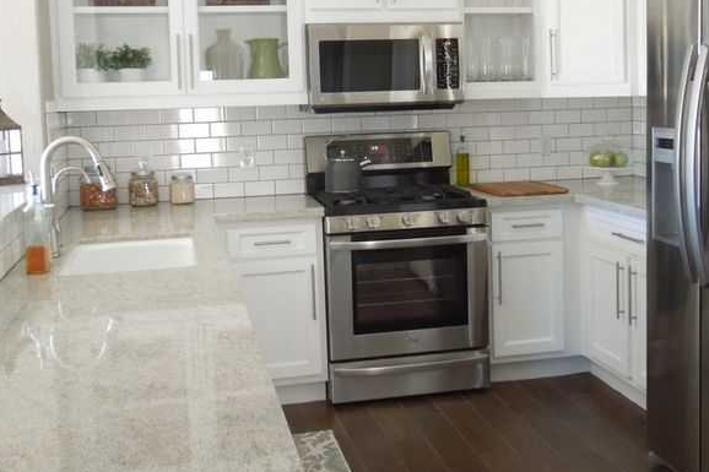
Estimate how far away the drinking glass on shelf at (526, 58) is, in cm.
437.5
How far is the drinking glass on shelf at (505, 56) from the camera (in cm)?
435.5
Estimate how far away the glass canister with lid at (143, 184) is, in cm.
404.3
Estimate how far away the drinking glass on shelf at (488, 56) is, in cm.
434.4
